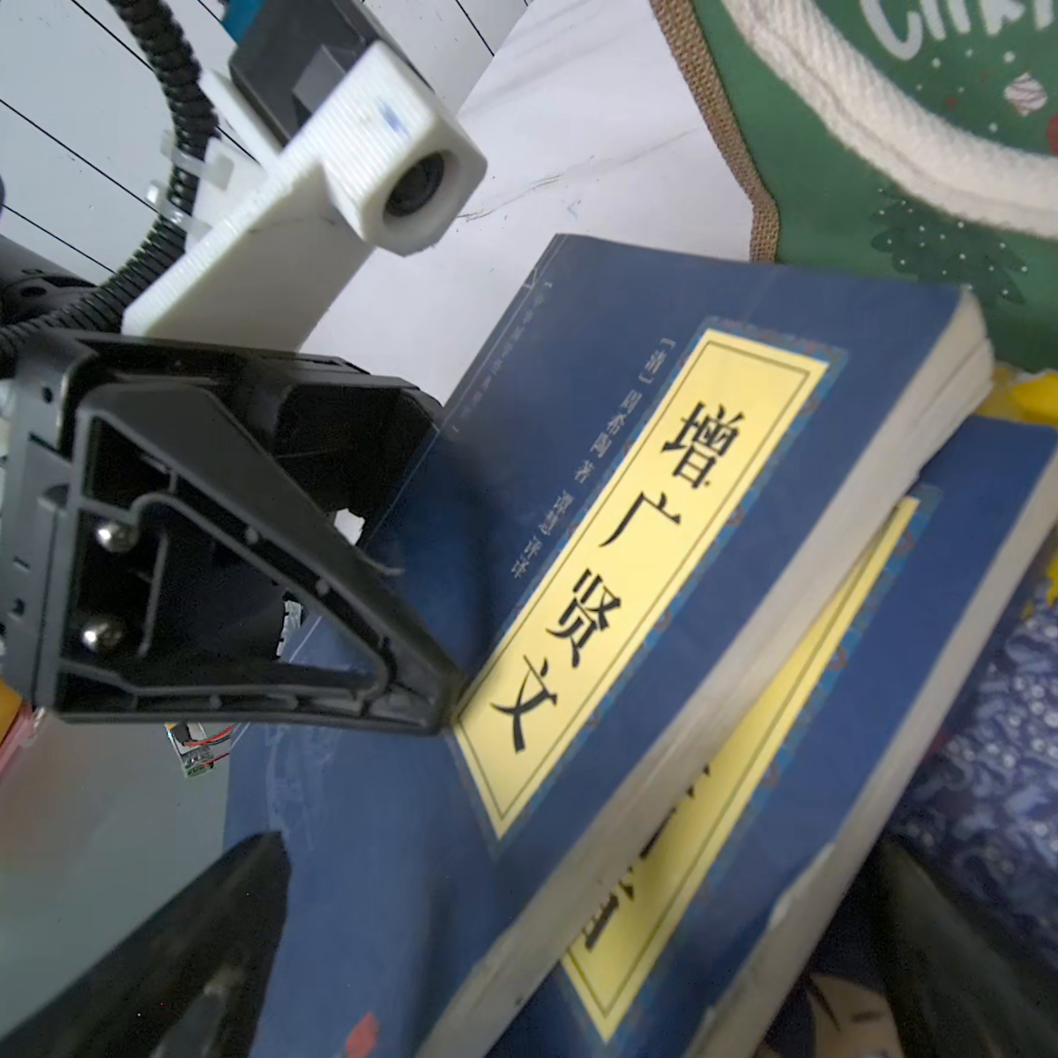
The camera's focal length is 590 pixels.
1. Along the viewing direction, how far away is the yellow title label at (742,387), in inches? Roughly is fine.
4 inches
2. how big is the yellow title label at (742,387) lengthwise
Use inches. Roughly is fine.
4 inches
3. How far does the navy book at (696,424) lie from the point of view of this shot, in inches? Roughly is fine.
4 inches
